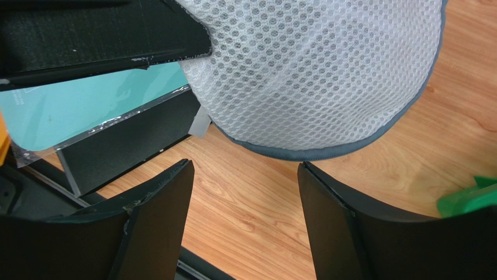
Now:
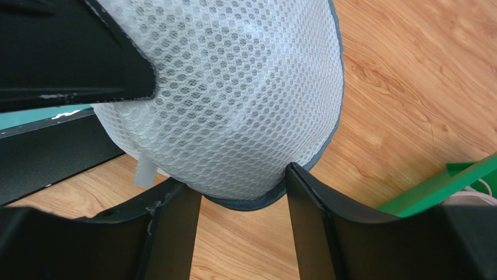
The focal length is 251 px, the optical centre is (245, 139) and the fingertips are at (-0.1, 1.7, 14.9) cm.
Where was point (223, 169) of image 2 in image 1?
[264, 121]
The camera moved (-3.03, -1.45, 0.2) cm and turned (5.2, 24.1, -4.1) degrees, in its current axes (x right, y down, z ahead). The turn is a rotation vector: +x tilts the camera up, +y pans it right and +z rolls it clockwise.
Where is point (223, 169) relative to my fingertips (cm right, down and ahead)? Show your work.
Match in image 1: (264, 121)
Lens distortion: small
With the camera's turn undone = (264, 121) rotated by (-5.2, -24.1, 4.1) degrees = (155, 141)
Parallax in x = 155 - 223 = -68 px
Pixels from centre = 155 - 245 = -90 px
Depth = (focal length · move right - pixels from centre · move ahead) / parallax = (251 · (-3.03) - (-90) · 0.2) / (-68) = (-760.53 - (-18)) / (-68) = -742.53 / (-68) = 10.9 cm
Right of the camera = (x - centre x) · depth / focal length = (223 - 245) · 10.9 / 251 = -1.0 cm
Down from the camera = (y - centre y) · depth / focal length = (169 - 139) · 10.9 / 251 = 1.3 cm
From the fingertips = (right, down, depth) - fingertips = (-1.0, 1.3, 10.9) - (-0.1, 1.7, 14.9) = (-0.9, -0.4, -4.0) cm
Would closing now pinch that exact spot? no
